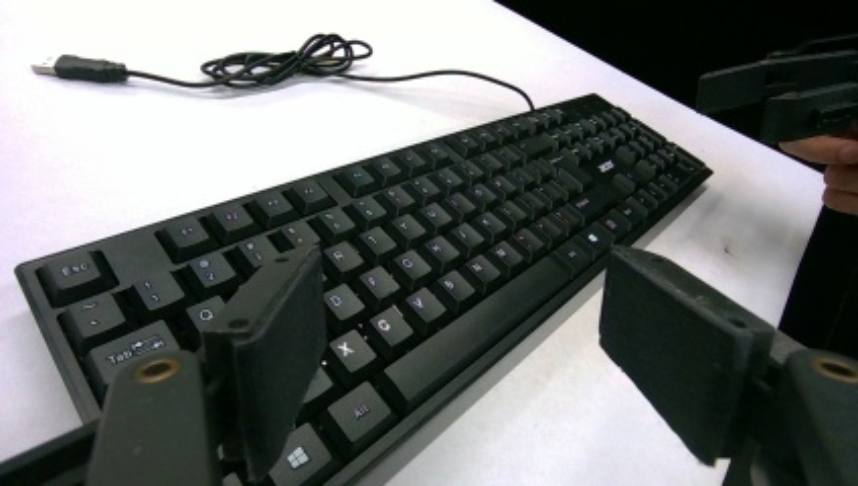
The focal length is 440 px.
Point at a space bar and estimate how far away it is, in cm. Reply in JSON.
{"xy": [411, 379], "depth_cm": 16.0}
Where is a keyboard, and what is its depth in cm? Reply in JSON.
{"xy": [462, 227], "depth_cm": 22.2}
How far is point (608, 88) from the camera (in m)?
0.489
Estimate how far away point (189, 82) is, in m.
0.277
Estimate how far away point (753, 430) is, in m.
0.065
